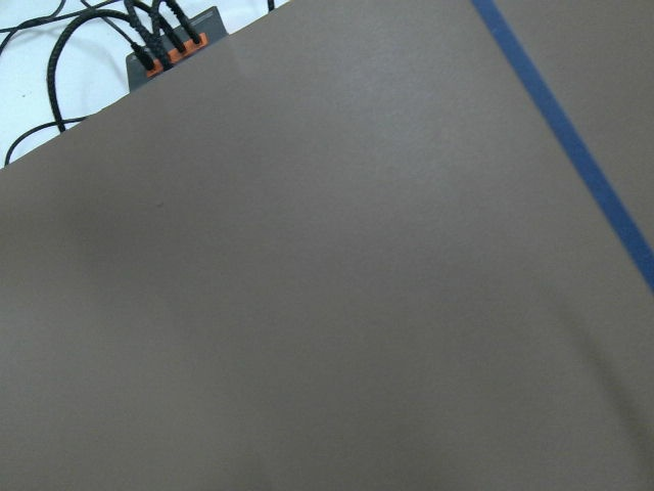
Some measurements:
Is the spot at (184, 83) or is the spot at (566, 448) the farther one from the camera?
the spot at (184, 83)

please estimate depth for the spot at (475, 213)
9.6 in

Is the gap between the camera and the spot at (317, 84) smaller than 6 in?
nope

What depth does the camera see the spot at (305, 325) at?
9.8 in

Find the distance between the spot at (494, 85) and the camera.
10.0 in

